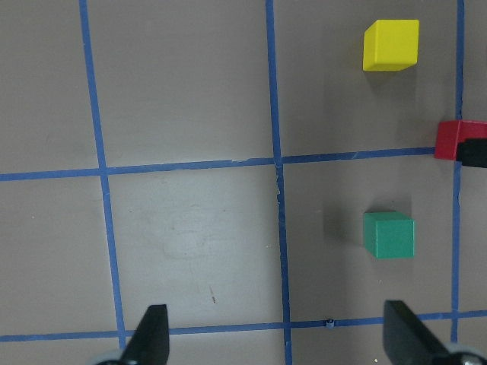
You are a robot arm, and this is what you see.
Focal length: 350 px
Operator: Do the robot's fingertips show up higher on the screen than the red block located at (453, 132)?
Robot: No.
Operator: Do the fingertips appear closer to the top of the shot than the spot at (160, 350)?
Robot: Yes.
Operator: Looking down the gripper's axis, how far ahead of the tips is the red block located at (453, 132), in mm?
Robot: 282 mm.
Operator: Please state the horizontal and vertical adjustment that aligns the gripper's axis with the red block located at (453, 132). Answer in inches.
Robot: Right by 9.6 in, then up by 3.6 in.
